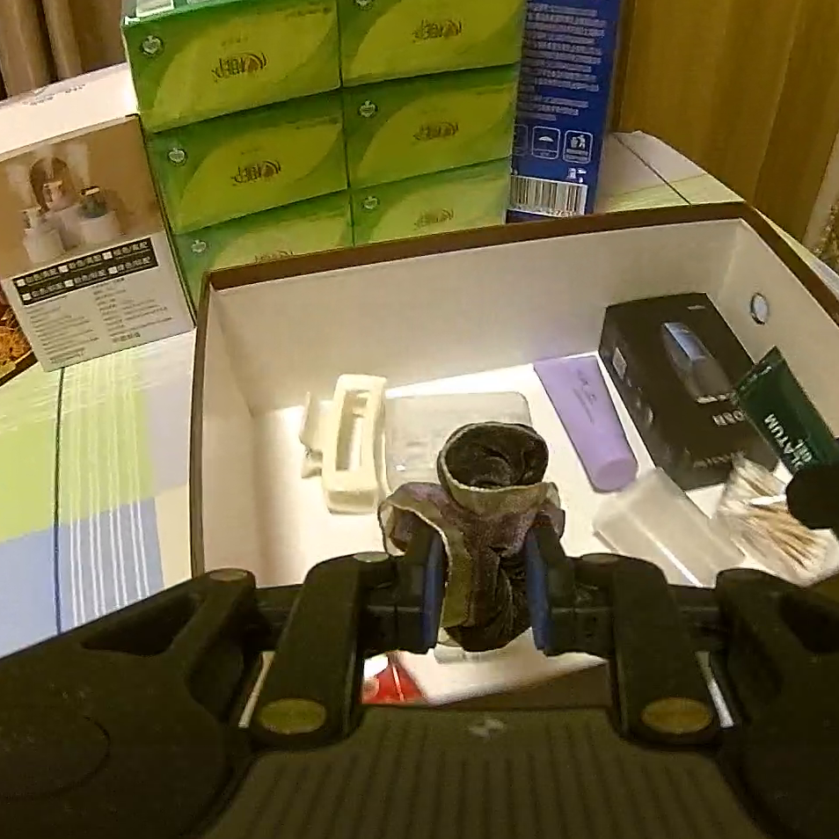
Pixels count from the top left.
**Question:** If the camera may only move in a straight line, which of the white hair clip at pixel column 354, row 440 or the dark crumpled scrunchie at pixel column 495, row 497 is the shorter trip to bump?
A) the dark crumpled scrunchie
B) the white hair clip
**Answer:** A

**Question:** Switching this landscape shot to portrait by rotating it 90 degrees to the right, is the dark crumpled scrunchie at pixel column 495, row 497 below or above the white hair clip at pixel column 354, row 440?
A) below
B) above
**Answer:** A

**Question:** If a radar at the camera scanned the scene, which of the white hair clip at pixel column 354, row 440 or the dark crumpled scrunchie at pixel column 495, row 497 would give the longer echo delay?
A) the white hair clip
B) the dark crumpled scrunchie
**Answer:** A

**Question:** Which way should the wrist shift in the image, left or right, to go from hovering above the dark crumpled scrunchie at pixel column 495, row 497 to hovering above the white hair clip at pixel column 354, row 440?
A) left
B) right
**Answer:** A

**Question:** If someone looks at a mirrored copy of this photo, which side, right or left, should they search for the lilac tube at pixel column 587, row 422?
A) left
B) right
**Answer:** A

